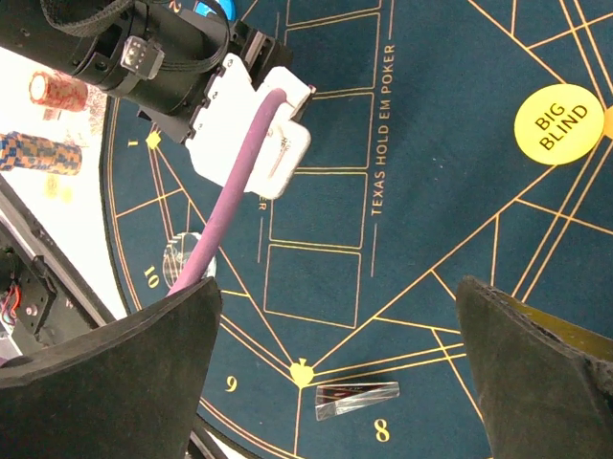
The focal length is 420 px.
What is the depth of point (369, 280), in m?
0.321
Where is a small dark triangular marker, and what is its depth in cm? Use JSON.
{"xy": [342, 399], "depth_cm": 28.1}
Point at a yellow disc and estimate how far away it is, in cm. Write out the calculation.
Pixel: (559, 117)
Endpoints: (559, 84), (559, 163)
Size in the image = 163 - 84 = 79 px
Real size ≈ 5.0 cm
Depth = focal length · real size / size in the image = 420 · 5.0 / 79 = 26.6 cm
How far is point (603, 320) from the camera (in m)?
0.249
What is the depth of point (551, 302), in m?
0.263
